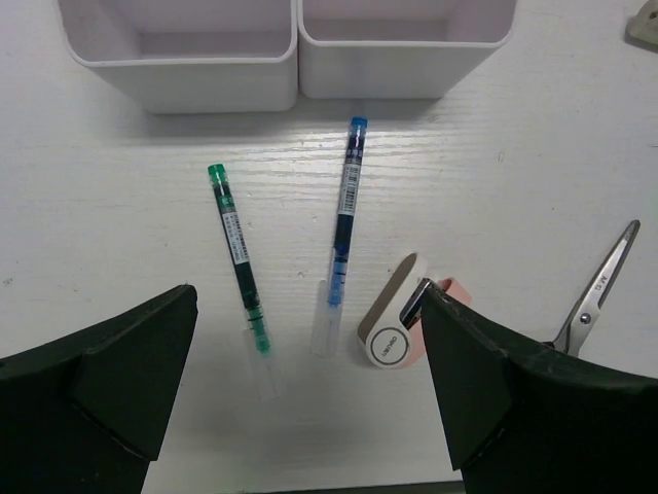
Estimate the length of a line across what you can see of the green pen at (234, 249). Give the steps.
Real size ≈ 14.2 cm
Opposite edges: (213, 165), (272, 397)
Size in the image = √((272 - 213)² + (397 - 165)²) = 239 px
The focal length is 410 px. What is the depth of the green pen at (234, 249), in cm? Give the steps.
Distance = focal length · real size / size in the image = 410 · 14.2 / 239 = 24.4 cm
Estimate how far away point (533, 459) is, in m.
0.071
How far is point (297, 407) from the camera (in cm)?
24.5
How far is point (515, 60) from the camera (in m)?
0.247
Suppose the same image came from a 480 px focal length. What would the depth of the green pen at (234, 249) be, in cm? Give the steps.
Distance = focal length · real size / size in the image = 480 · 14.2 / 239 = 28.5 cm
